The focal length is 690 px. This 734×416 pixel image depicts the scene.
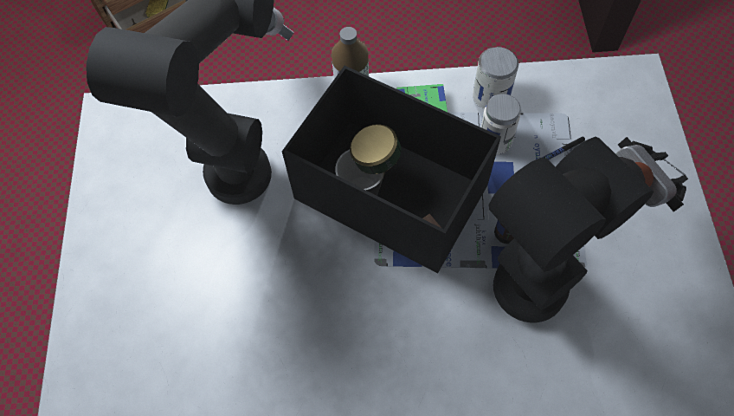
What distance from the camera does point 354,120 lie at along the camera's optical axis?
1.331 m

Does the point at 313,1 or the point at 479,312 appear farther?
the point at 313,1

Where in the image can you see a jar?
(502, 119)

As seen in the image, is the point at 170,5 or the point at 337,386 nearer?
the point at 337,386

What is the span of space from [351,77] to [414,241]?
0.311 meters

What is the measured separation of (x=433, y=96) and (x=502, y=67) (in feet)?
0.478

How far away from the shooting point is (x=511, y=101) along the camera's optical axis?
1222mm

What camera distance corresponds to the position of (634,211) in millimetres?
932

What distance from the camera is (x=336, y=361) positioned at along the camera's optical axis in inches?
44.89

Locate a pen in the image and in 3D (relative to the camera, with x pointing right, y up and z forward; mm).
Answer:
[564,148], at (374, 112, 1298)

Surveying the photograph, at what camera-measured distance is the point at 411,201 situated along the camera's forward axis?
126.4 cm

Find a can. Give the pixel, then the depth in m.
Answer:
(494, 74), 1.257 m

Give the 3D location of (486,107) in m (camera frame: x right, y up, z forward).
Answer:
(0.213, 0.177, 1.219)

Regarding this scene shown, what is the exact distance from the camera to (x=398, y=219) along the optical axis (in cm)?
110.1

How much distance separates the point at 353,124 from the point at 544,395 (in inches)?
23.94

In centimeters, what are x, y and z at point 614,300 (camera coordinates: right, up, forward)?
(42.4, -15.8, 117.5)

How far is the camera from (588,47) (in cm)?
257.6

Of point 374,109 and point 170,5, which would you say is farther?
point 170,5

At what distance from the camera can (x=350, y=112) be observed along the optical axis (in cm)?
131.2

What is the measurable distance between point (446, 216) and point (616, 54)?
1.636 m
